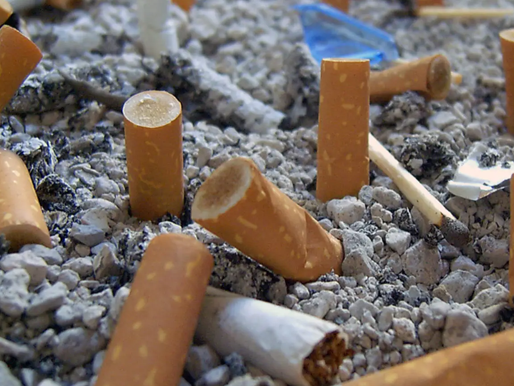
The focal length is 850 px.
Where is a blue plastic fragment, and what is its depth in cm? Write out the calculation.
Position in the image: (343, 35)
Endpoints: (293, 6), (397, 56)
Span in pixels = √((397 − 293)² + (56 − 6)²) = 115 px
Physical span ≈ 2.2 cm
Distance from the camera = focal length × physical span / span in pixels = 850 × 2.2 / 115 = 16.3 cm
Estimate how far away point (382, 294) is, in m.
0.108
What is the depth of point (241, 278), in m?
0.104
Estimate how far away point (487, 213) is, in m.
0.118
